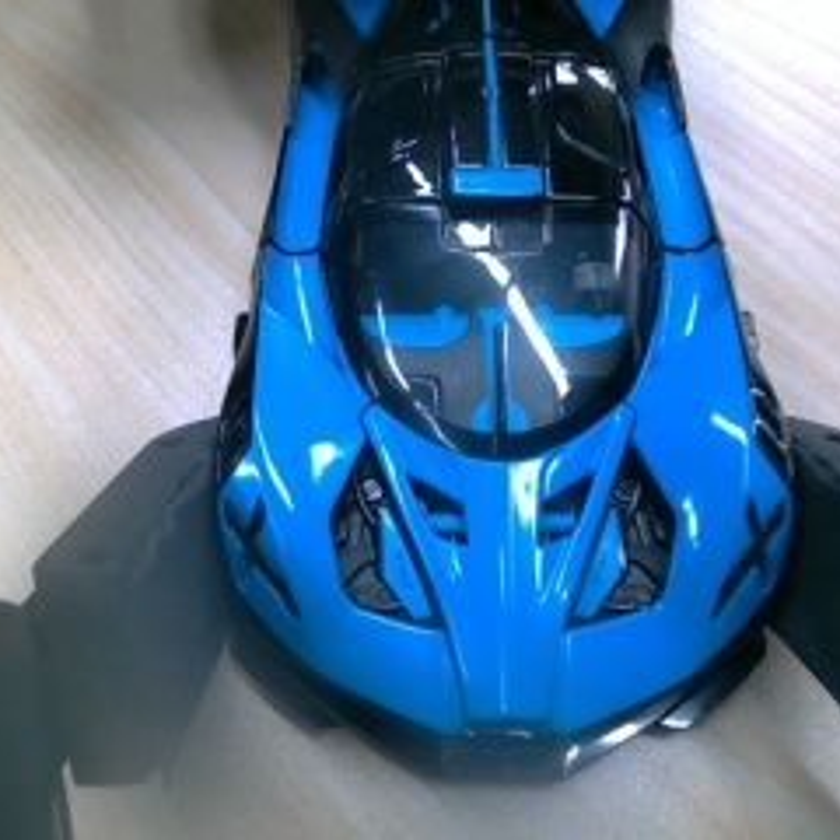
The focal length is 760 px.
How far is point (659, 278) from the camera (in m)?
0.08
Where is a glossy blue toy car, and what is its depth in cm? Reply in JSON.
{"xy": [505, 467], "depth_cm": 7.4}
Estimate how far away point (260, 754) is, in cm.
9.4
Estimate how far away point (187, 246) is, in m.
0.14
